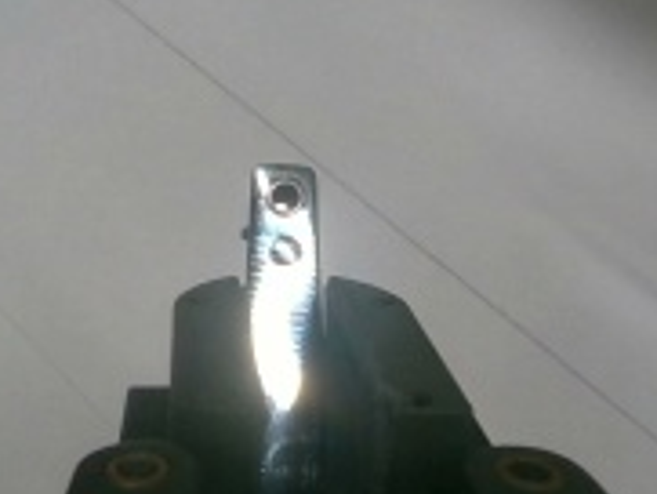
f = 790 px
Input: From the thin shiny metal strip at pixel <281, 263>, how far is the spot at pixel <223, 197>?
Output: 0.136 meters
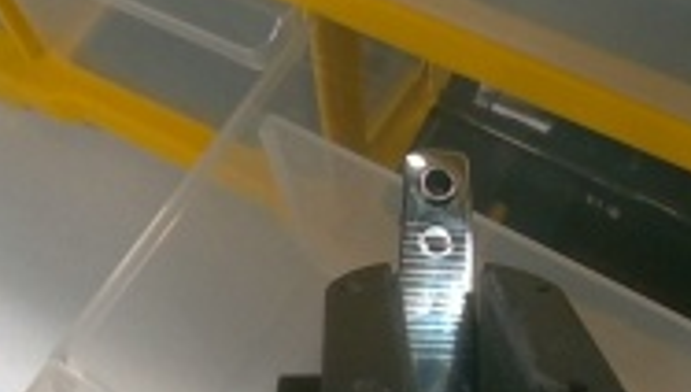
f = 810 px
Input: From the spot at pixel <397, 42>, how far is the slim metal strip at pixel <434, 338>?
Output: 0.077 meters
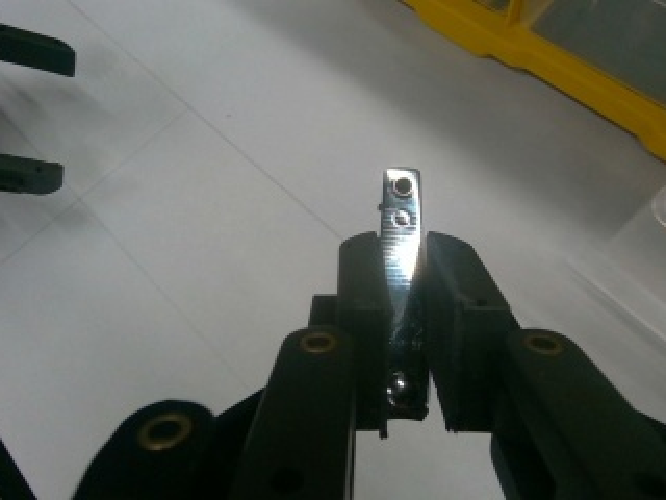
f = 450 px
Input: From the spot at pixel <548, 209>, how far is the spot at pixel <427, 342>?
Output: 0.188 meters
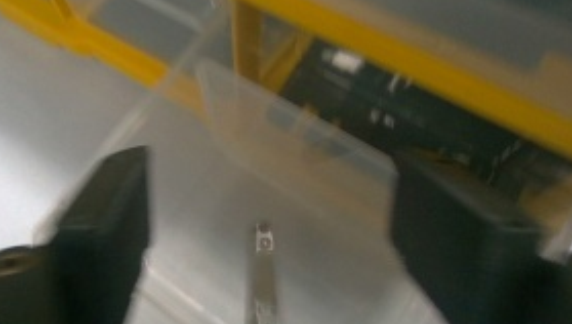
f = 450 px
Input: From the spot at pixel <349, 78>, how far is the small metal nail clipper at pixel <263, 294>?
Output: 0.115 meters
